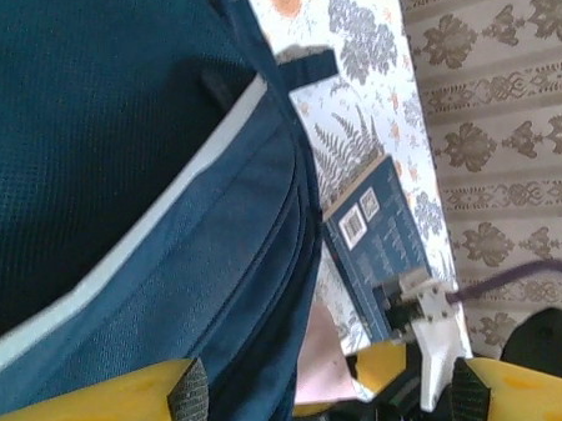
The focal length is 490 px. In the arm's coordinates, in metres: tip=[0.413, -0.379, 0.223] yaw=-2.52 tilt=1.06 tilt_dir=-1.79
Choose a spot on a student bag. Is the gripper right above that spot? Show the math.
Student bag: at (68, 153)
Going straight down, the gripper lands at: (69, 345)
Offset right in the image ≈ 0.003 m
Offset up in the image ≈ 0.069 m
Image right, in the arm's axes = (cos(yaw), sin(yaw)) = (cos(-2.52), sin(-2.52)) = (-0.813, -0.582)
Image up, in the arm's axes = (-sin(yaw), cos(yaw)) = (0.582, -0.813)
Move = offset right · image right + offset up · image up = 0.003 · (-0.813, -0.582) + 0.069 · (0.582, -0.813) = (0.038, -0.058) m
Target = tip + move = (0.413, -0.379) + (0.038, -0.058) = (0.451, -0.437) m
Length of the move = √(0.038² + (-0.058)²) = 0.069 m
Lined up (within 0.02 m)? 0.069 ≥ 0.02, so no
